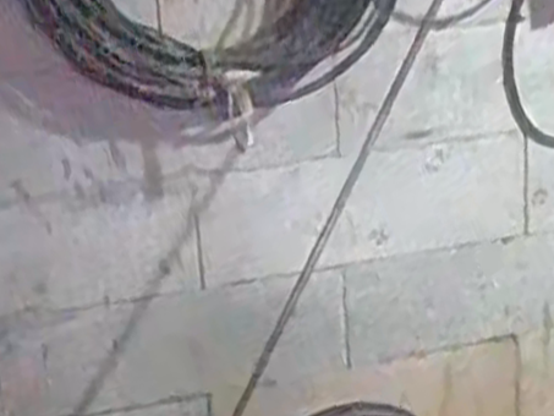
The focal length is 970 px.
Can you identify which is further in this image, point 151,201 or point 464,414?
point 464,414

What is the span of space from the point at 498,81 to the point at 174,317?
671mm

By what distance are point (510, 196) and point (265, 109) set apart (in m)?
0.51

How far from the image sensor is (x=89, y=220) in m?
1.62

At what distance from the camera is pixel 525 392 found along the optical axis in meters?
1.86

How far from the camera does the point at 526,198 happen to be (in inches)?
67.29

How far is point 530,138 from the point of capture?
5.460ft

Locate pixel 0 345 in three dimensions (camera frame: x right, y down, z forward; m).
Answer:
(-0.448, 0.223, 1.611)

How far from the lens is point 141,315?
1.59 meters

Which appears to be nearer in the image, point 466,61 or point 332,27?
point 332,27

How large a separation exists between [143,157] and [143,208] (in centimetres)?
10.2

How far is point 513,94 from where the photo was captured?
1.63 m

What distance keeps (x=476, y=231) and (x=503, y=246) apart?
0.230 feet

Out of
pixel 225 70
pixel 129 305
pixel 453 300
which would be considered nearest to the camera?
pixel 225 70

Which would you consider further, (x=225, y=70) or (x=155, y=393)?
(x=155, y=393)

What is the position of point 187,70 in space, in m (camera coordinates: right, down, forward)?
(-0.132, -0.204, 1.436)

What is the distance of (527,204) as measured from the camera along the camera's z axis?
5.615 ft

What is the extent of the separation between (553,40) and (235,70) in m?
0.59

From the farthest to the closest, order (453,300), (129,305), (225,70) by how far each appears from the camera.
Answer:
(453,300) > (129,305) > (225,70)

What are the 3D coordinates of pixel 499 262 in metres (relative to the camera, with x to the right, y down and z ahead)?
(0.405, 0.099, 1.753)

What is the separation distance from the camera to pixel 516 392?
73.30 inches

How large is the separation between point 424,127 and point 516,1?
25.7 cm

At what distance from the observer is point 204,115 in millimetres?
1488
